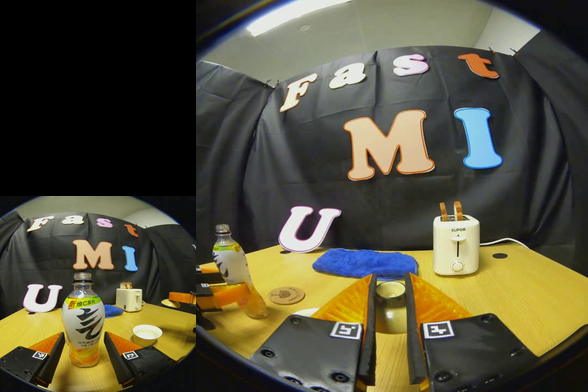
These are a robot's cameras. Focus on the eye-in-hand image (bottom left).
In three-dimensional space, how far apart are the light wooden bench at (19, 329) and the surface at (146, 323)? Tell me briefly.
Roughly 55.3 cm.
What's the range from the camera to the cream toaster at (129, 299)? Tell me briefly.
Around 52.4 cm.
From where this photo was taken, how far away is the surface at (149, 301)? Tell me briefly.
Around 92.7 cm.
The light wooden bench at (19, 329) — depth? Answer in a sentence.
It's about 22.2 cm away.
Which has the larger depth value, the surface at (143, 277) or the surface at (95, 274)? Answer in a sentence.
That's the surface at (143, 277).
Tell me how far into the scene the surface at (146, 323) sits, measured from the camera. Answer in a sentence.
The depth is 33.2 cm.
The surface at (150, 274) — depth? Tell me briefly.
88.9 cm from the camera.
